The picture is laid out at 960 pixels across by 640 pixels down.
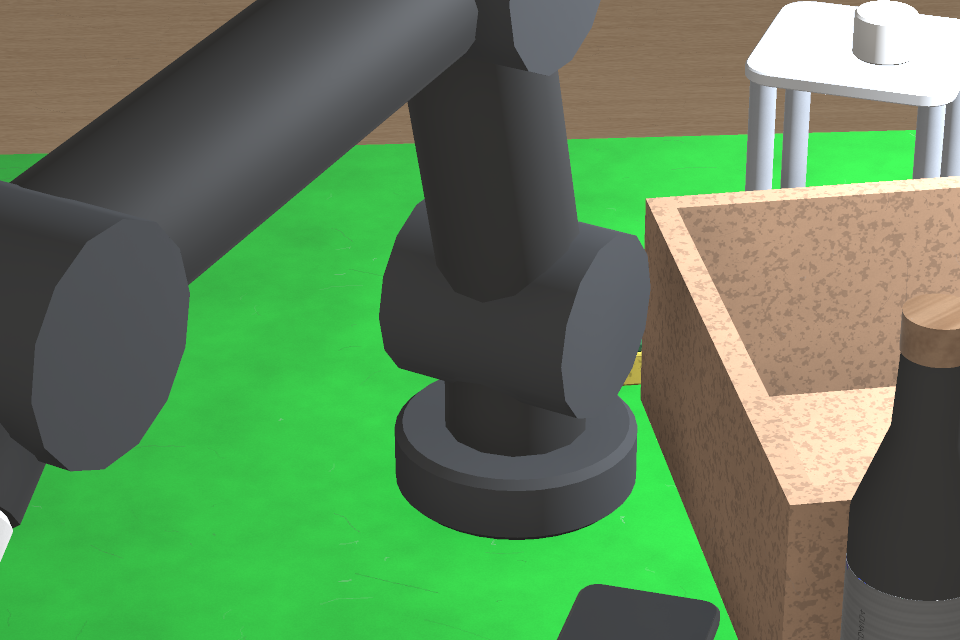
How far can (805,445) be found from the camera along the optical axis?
1.417 m

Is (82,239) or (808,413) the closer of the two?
(82,239)

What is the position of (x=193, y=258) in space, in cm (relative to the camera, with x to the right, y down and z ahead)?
(-10.8, -2.3, 103.0)

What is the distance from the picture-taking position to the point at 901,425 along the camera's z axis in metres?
1.080

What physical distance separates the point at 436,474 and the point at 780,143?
0.504m

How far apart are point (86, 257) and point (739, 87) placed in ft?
8.901

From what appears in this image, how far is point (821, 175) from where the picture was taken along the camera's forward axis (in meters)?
1.712

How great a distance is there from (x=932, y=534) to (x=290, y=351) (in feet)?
1.716

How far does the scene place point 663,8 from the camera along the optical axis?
3.845 metres

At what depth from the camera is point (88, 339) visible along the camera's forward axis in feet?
3.140

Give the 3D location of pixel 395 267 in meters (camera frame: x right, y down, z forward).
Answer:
(-0.041, -0.026, 1.326)

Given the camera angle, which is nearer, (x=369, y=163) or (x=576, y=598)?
(x=576, y=598)

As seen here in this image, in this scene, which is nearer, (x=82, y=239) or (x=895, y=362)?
(x=82, y=239)

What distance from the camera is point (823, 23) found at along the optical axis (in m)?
1.601

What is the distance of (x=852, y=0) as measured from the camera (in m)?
3.868

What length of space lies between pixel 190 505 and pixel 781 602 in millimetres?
341

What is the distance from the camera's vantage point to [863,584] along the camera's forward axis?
3.631ft

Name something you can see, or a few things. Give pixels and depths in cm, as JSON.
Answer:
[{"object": "cylinder", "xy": [885, 33], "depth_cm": 153.5}]
